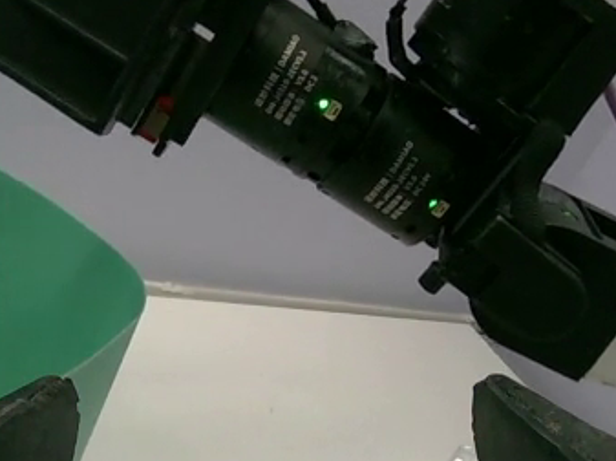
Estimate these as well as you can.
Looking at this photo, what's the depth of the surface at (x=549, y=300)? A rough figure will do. 0.27 m
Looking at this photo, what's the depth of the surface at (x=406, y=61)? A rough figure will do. 0.28 m
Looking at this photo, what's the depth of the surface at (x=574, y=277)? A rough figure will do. 0.27 m
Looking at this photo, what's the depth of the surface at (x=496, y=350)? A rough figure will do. 1.10 m
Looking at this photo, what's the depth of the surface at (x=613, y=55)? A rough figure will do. 0.26 m
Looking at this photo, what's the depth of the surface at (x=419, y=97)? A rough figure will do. 0.28 m
